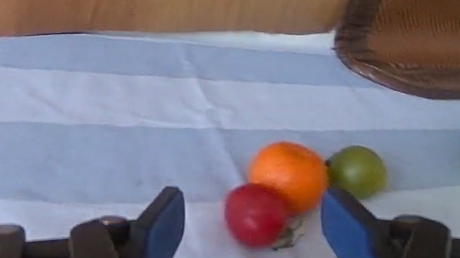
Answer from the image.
1. From the camera's view, compared with the green fruit @ (357, 170), is the small red fruit @ (253, 208) right or left?
left
2. Does the small red fruit @ (253, 208) have a width smaller than 4cm?
Yes
